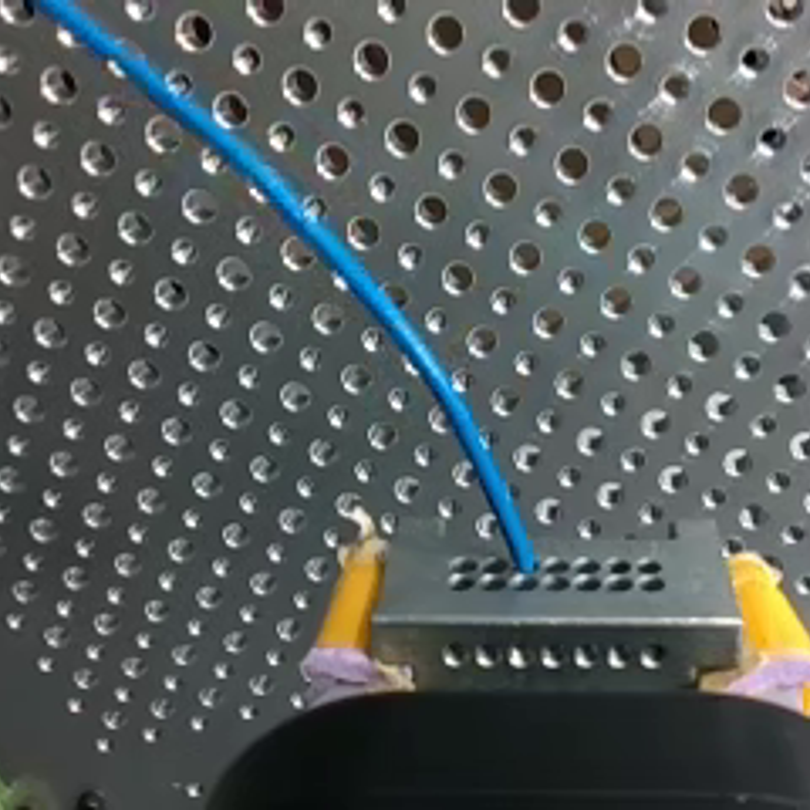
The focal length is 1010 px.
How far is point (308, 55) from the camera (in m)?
0.26
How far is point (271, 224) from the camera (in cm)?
27.8
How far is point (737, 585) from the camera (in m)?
0.13
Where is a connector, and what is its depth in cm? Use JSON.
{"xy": [558, 626], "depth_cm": 11.1}
